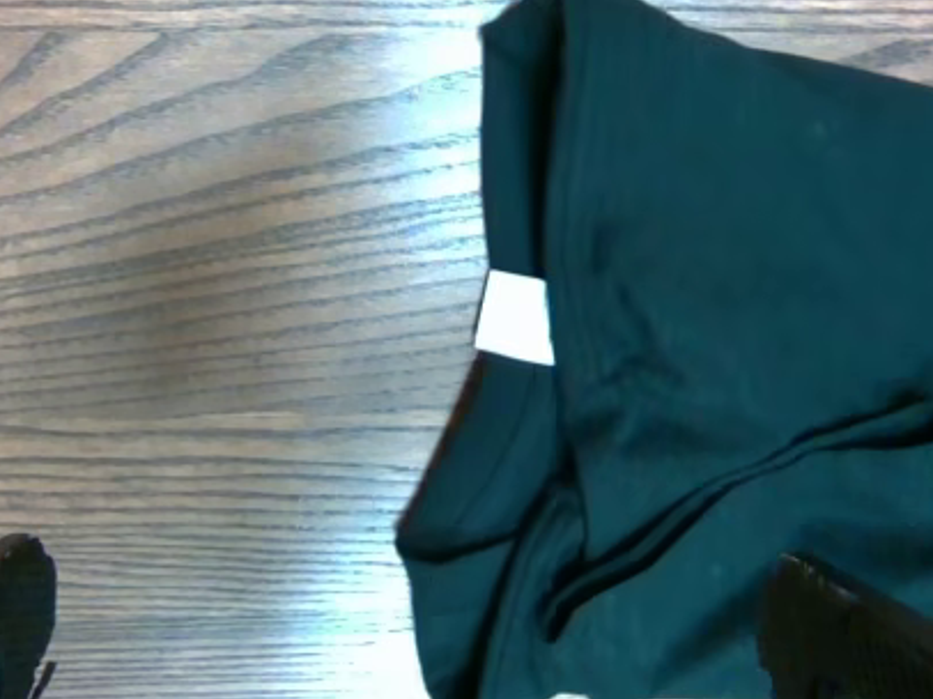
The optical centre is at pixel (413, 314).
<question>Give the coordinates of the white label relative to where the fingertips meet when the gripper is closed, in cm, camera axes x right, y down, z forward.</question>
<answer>(3.4, -2.7, 14.8)</answer>
